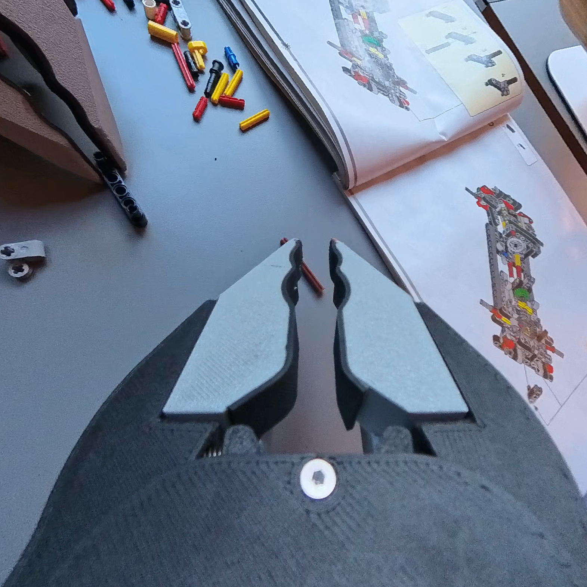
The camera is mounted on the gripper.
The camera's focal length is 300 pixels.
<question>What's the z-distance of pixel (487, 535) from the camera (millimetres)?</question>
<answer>44 millimetres</answer>
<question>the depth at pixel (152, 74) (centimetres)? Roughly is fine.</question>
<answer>18 centimetres</answer>
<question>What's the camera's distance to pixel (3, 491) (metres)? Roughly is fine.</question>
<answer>0.14 metres</answer>
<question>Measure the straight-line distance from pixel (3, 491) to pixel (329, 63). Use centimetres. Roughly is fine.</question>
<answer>28 centimetres</answer>
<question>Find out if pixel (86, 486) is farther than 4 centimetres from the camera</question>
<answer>yes</answer>
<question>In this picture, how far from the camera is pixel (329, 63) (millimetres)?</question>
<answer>189 millimetres</answer>
